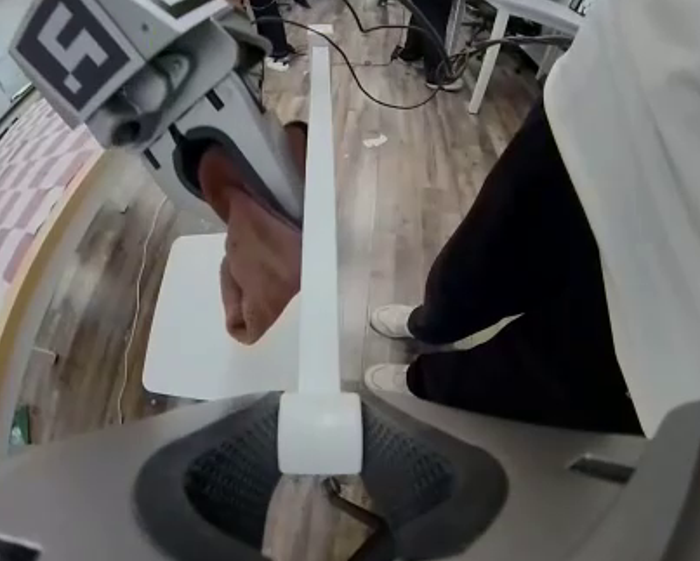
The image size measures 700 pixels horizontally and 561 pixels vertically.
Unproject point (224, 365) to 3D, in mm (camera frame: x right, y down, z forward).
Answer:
(-247, 176, 477)

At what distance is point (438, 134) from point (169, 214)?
1640 millimetres

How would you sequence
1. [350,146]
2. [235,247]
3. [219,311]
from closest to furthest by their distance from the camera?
[235,247] < [219,311] < [350,146]

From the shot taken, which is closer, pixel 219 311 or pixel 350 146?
pixel 219 311

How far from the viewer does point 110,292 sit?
0.90 m

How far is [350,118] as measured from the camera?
1.54m

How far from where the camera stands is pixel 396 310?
0.96 metres

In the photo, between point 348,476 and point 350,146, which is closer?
point 348,476

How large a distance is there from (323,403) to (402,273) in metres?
1.04

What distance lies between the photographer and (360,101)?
1.64 meters

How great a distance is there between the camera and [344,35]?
2.25 metres

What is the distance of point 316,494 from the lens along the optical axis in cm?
73.1

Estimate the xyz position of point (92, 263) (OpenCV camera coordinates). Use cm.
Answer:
(-129.1, -7.8, 94.3)

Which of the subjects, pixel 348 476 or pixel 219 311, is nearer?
pixel 219 311

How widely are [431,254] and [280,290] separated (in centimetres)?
109.1

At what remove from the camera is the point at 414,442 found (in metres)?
0.08

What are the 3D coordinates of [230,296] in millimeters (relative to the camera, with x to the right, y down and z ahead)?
(-73, 10, 149)

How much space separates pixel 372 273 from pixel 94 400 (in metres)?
1.30

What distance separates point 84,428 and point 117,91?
1.35 metres

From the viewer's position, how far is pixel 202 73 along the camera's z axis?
0.306 ft

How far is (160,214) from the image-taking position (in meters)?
1.08

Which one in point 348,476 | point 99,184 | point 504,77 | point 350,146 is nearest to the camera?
point 99,184

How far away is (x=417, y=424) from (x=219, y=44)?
178 mm
